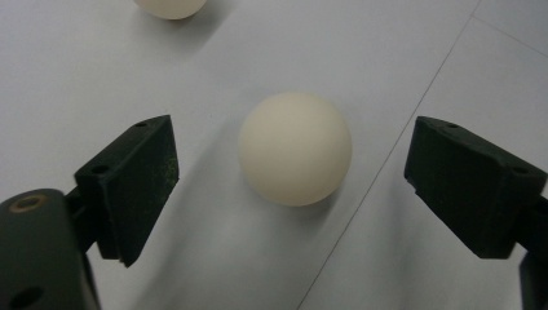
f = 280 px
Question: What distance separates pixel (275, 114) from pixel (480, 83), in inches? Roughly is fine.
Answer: 4 inches

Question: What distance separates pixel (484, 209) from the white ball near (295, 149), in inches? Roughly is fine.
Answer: 2 inches

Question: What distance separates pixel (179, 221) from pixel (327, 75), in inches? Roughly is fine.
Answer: 4 inches

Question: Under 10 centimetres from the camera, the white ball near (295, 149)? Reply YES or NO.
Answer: YES

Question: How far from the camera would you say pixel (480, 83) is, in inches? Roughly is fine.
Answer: 5 inches

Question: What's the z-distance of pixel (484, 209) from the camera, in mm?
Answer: 70 millimetres

